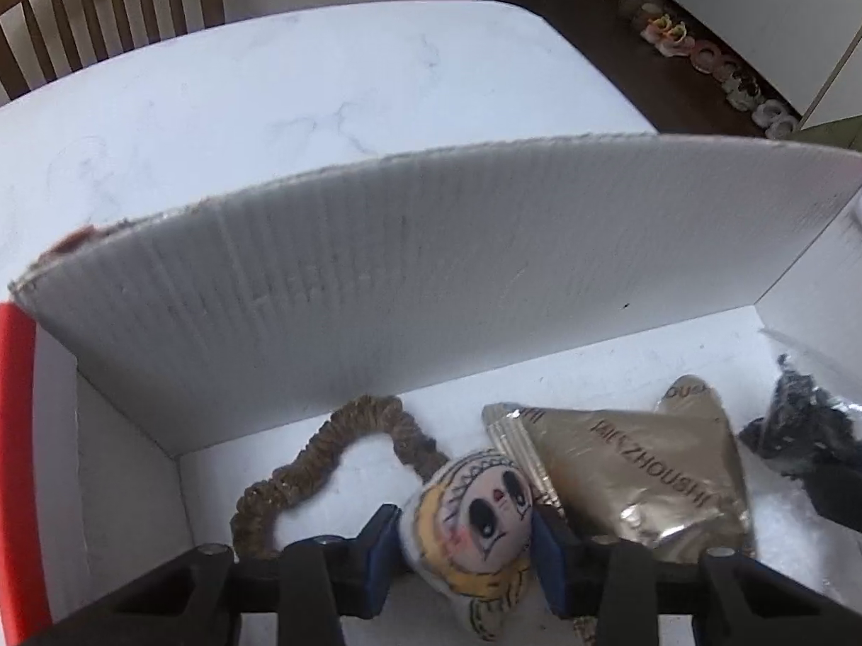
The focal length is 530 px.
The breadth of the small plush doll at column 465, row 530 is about 39 mm.
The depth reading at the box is 123 mm.
